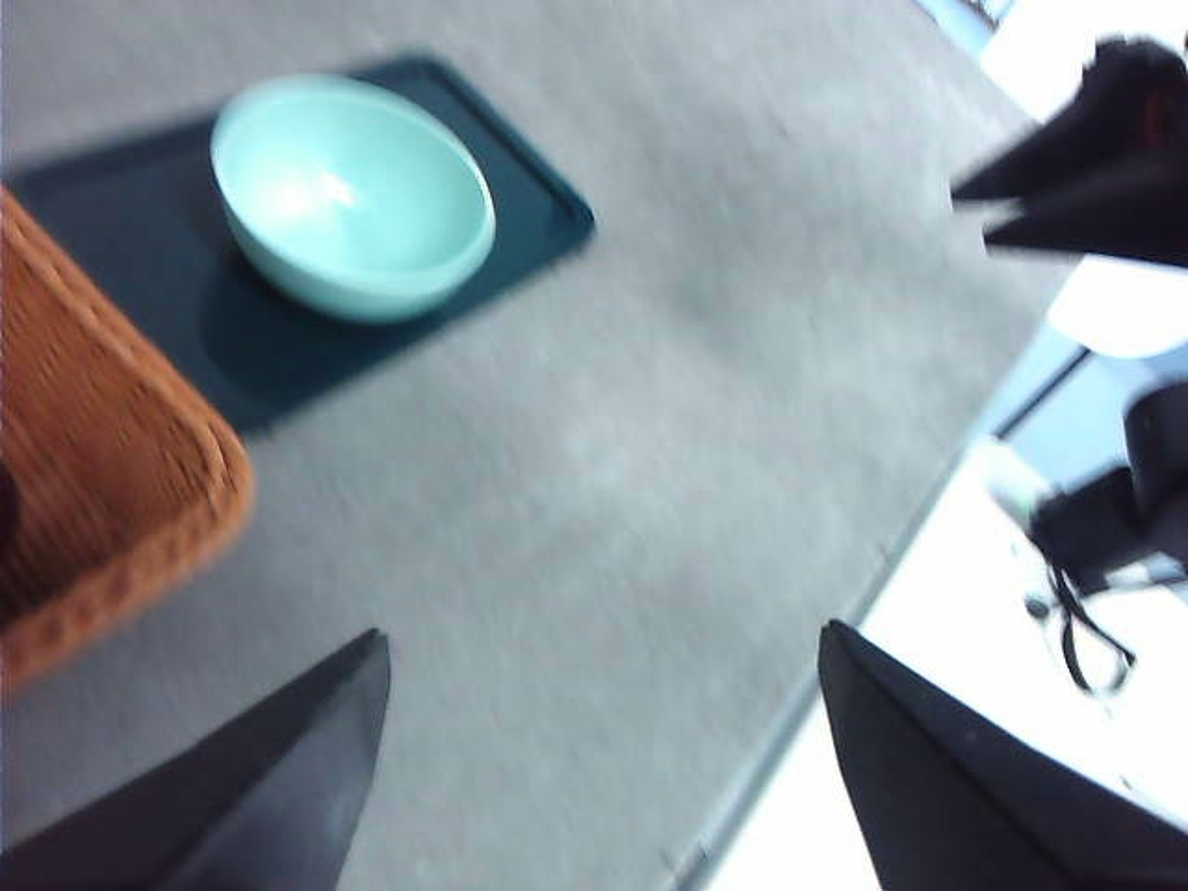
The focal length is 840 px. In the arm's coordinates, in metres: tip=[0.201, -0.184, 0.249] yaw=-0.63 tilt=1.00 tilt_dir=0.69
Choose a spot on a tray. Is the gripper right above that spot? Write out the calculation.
Tray: at (134, 212)
Where the gripper would land: (386, 873)
Gap right in the picture ≈ -0.153 m
Gap up in the picture ≈ 0.264 m
Picture right, in the arm's axes = (cos(yaw), sin(yaw)) = (cos(-0.63), sin(-0.63)) = (0.808, -0.589)
Picture up, in the arm's axes = (-sin(yaw), cos(yaw)) = (0.589, 0.808)
Move = gap right · picture right + gap up · picture up = -0.153 · (0.808, -0.589) + 0.264 · (0.589, 0.808) = (0.032, 0.303) m
New position = tip + move = (0.201, -0.184) + (0.032, 0.303) = (0.233, 0.119) m
Distance to move = √(0.032² + 0.303²) = 0.305 m
Lined up (within 0.02 m)? 0.305 ≥ 0.02, so no
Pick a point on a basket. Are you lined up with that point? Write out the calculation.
Basket: at (130, 472)
Where the gripper would land: (386, 873)
Gap right in the picture ≈ -0.113 m
Gap up in the picture ≈ 0.122 m
Picture right, in the arm's axes = (cos(yaw), sin(yaw)) = (cos(-0.63), sin(-0.63)) = (0.808, -0.589)
Picture up, in the arm's axes = (-sin(yaw), cos(yaw)) = (0.589, 0.808)
Move = gap right · picture right + gap up · picture up = -0.113 · (0.808, -0.589) + 0.122 · (0.589, 0.808) = (-0.019, 0.165) m
New position = tip + move = (0.201, -0.184) + (-0.019, 0.165) = (0.182, -0.019) m
Distance to move = √((-0.019)² + 0.165²) = 0.166 m
Lined up (within 0.02 m)? 0.166 ≥ 0.02, so no
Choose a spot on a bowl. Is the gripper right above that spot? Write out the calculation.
Bowl: at (357, 203)
Where the gripper would land: (386, 873)
Gap right in the picture ≈ -0.061 m
Gap up in the picture ≈ 0.307 m
Picture right, in the arm's axes = (cos(yaw), sin(yaw)) = (cos(-0.63), sin(-0.63)) = (0.808, -0.589)
Picture up, in the arm's axes = (-sin(yaw), cos(yaw)) = (0.589, 0.808)
Move = gap right · picture right + gap up · picture up = -0.061 · (0.808, -0.589) + 0.307 · (0.589, 0.808) = (0.132, 0.284) m
New position = tip + move = (0.201, -0.184) + (0.132, 0.284) = (0.333, 0.100) m
Distance to move = √(0.132² + 0.284²) = 0.313 m
Lined up (within 0.02 m)? 0.313 ≥ 0.02, so no
